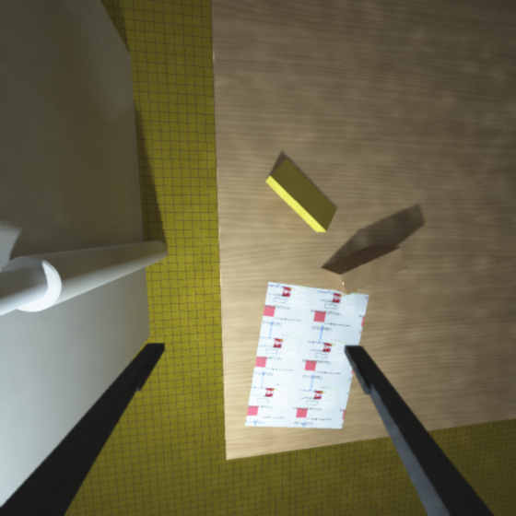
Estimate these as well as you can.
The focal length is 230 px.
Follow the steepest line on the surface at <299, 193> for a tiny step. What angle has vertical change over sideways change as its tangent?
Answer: approx. 37°
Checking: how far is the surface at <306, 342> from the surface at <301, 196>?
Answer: approx. 0.283m
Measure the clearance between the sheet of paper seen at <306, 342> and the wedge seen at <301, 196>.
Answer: approx. 0.108m
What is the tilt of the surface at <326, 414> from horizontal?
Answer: approx. 0°
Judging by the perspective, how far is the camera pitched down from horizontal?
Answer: approx. 80°
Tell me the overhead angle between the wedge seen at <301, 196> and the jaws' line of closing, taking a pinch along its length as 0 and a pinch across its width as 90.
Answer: approx. 42°
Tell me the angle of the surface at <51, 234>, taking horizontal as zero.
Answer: approx. 90°
